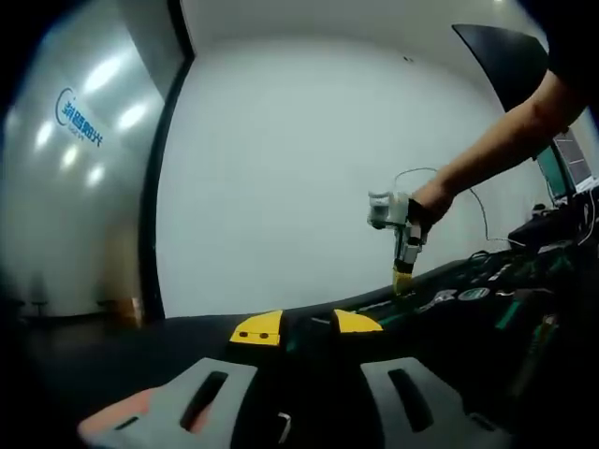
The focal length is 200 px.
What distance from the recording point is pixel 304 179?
0.707 meters

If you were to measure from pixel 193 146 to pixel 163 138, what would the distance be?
18.9cm

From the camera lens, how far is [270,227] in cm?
65.6

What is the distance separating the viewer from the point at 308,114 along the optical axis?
2.554ft

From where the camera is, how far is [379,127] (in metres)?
0.807

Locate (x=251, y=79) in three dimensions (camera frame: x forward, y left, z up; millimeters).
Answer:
(808, 273, 755)

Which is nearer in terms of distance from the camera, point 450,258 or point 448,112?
point 450,258

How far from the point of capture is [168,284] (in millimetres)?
567

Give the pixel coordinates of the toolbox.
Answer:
[487,290]

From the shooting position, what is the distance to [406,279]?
317 millimetres

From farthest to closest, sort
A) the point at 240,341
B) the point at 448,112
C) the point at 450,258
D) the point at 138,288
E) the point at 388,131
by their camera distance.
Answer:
the point at 448,112 → the point at 388,131 → the point at 450,258 → the point at 138,288 → the point at 240,341

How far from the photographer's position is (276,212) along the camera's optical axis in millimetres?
669

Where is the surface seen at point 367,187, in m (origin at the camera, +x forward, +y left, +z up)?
(0.727, -0.245, 0.142)

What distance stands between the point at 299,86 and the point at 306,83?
0.049m

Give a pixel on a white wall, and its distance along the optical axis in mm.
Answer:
(299, 168), 714 mm

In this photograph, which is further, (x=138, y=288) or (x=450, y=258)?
(x=450, y=258)

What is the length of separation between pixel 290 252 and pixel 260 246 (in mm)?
100

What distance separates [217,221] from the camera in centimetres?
64.1

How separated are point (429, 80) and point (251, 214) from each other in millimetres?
1641
